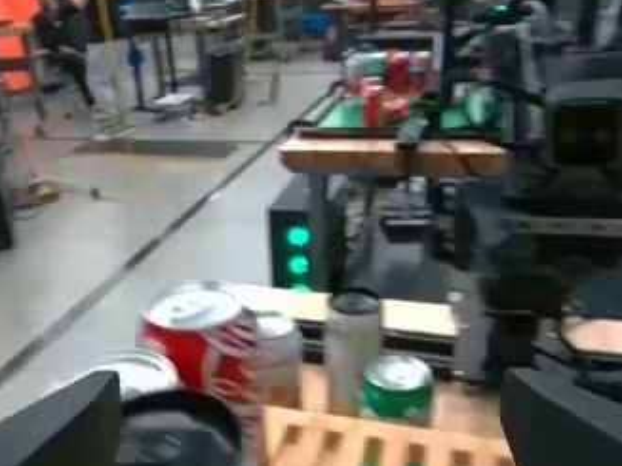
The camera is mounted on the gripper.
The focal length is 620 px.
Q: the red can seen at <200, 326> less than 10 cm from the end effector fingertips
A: No.
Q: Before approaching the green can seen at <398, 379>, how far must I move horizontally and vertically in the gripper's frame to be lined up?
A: 11 cm to the right / 20 cm down.
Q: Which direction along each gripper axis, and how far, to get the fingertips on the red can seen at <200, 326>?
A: 4 cm to the left / 6 cm down / 18 cm forward.
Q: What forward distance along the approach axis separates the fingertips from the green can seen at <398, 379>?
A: About 38 cm.
